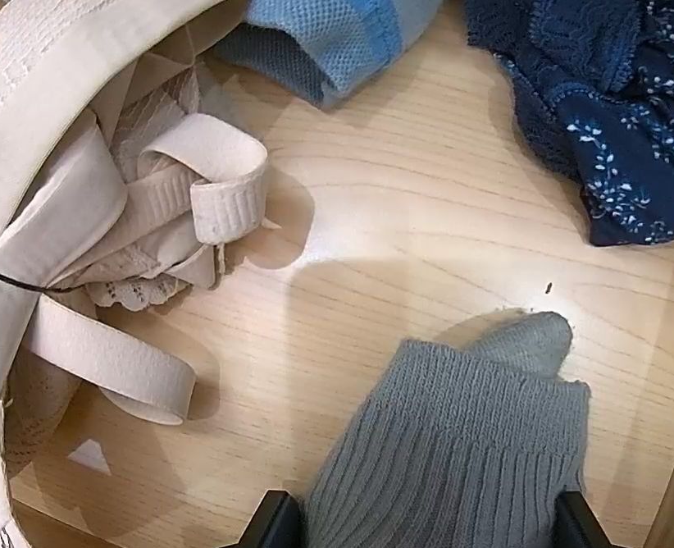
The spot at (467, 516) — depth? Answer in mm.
About 93 mm.
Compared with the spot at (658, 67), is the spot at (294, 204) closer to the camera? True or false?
False
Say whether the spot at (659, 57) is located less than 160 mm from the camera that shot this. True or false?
True
